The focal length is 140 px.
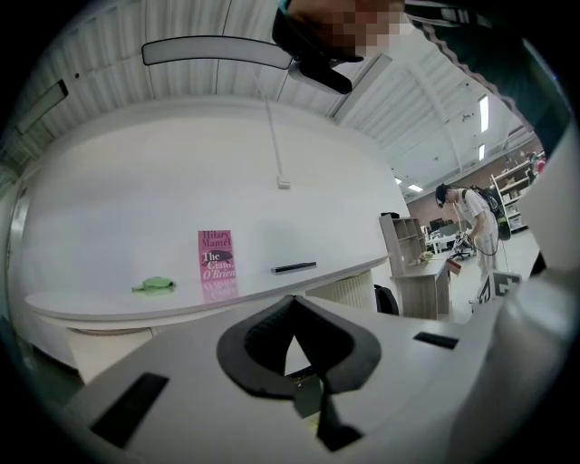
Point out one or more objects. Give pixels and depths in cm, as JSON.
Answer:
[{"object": "slim black bar", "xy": [294, 268], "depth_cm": 62.4}, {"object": "pink book", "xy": [216, 258], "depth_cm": 59.2}]

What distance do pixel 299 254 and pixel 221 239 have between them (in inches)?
17.70

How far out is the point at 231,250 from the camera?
25.25 inches

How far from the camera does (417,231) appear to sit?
4.608 ft

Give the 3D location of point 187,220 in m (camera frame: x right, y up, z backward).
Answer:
(-0.558, 0.048, -0.638)

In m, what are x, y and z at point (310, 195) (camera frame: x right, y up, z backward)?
(0.149, 0.254, -0.988)

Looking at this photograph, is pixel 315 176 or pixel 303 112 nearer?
pixel 315 176

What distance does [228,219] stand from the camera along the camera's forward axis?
2.376 feet

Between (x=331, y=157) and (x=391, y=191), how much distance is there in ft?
3.470

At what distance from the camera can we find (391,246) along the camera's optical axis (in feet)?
3.722

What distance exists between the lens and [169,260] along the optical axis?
55.2 cm

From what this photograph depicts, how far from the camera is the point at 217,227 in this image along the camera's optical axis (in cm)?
69.1

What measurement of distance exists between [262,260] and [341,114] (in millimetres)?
2038

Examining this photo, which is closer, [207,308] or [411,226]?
[207,308]

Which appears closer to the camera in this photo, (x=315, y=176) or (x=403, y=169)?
(x=315, y=176)

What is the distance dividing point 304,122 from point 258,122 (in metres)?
0.538

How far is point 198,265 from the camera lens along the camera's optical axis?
600mm

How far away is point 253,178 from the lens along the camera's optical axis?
852 mm
